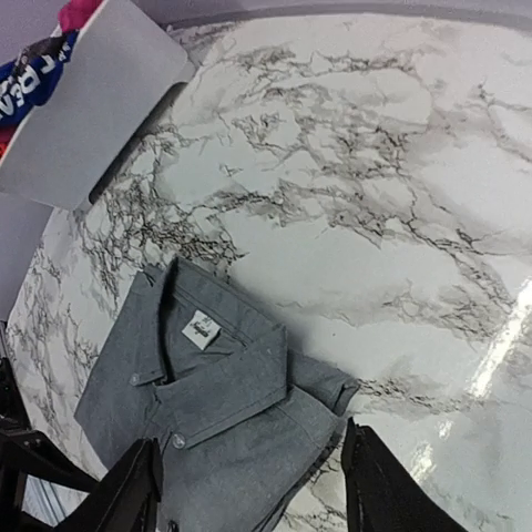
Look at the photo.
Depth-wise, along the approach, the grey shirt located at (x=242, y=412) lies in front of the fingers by 12 centimetres.
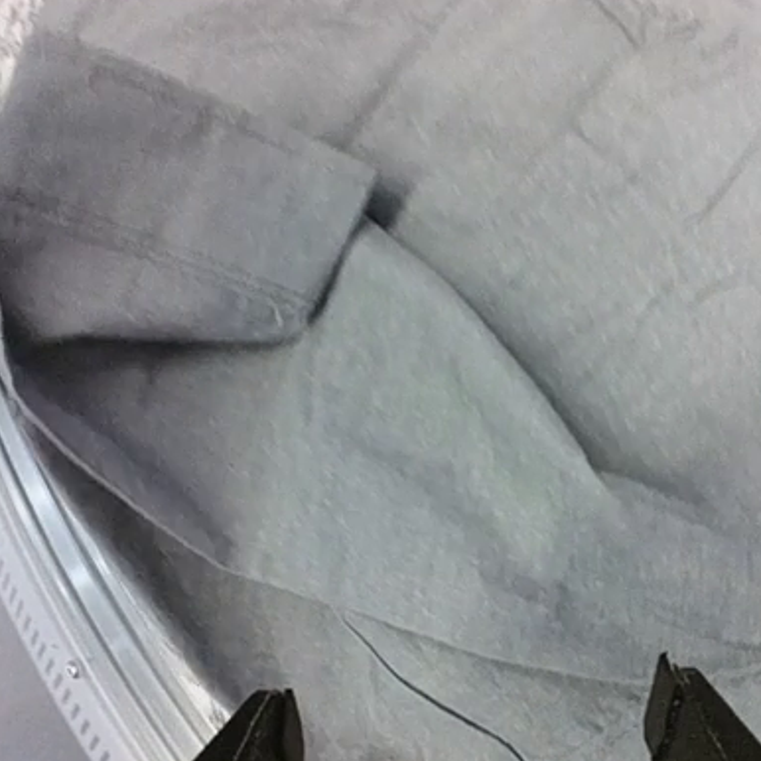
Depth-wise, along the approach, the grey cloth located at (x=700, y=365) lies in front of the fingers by 10 centimetres.
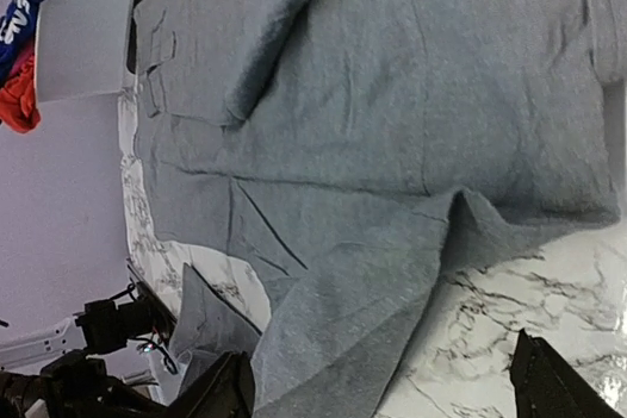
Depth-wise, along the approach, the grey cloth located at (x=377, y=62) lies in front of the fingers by 14 centimetres.
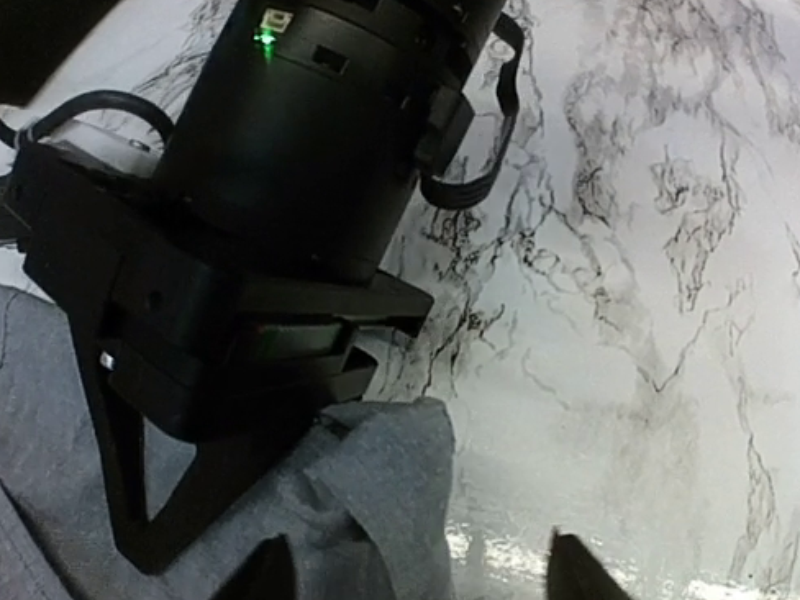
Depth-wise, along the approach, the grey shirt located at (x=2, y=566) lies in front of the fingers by 2 centimetres.
